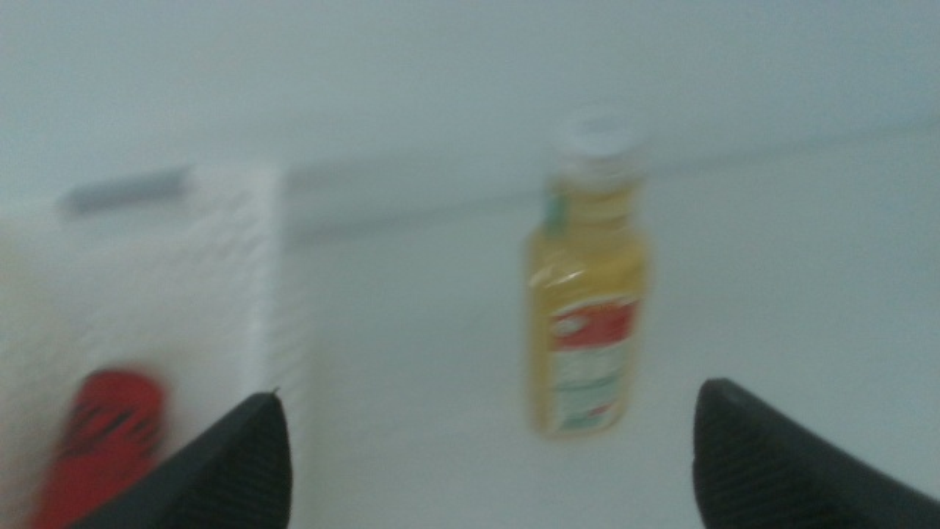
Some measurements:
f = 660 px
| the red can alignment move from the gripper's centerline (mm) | left by 210 and down by 164 |
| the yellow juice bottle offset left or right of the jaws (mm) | right by 50 |
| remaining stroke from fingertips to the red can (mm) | 220 |
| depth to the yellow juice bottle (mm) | 311 |
